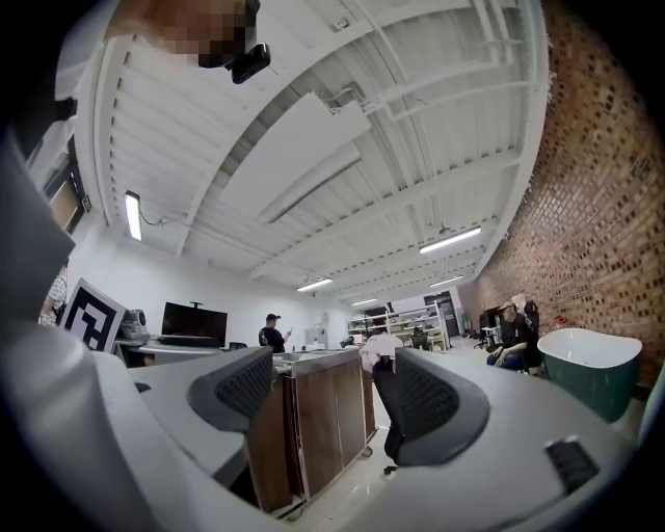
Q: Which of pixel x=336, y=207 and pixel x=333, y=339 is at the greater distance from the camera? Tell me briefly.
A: Comparing pixel x=333, y=339 and pixel x=336, y=207, the more distant object is pixel x=333, y=339.
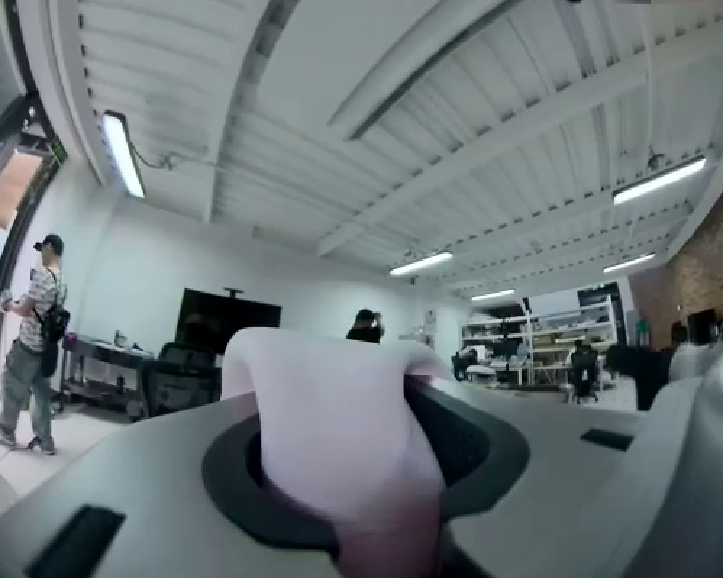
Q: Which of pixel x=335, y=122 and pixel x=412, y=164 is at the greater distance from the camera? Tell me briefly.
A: Comparing pixel x=412, y=164 and pixel x=335, y=122, the more distant object is pixel x=412, y=164.
